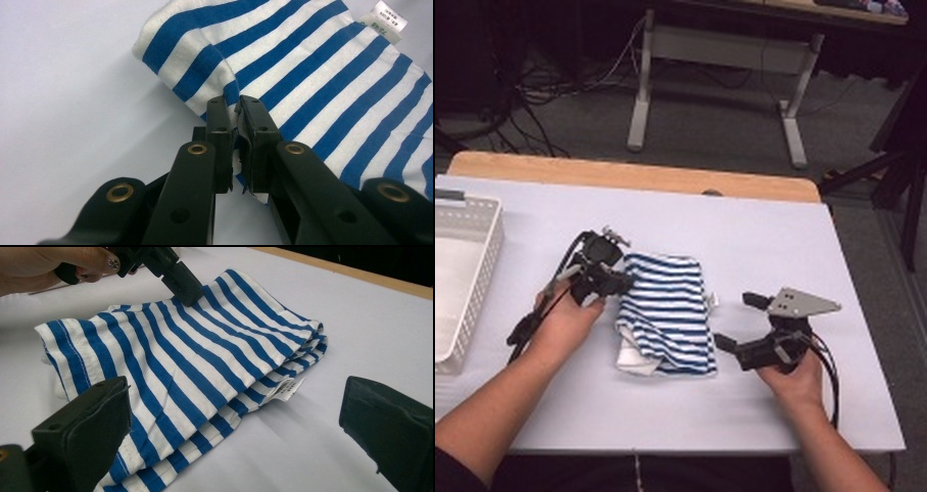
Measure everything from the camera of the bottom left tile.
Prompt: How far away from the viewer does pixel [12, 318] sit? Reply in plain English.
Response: Somewhere near 11.1 inches.

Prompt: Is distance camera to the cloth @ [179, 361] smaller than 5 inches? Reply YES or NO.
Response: NO.

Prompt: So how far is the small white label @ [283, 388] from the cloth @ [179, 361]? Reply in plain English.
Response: That's roughly 3.5 inches.

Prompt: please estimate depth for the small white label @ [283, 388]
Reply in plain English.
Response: Roughly 6.0 inches from the viewpoint.

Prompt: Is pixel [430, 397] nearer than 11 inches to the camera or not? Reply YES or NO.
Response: YES.

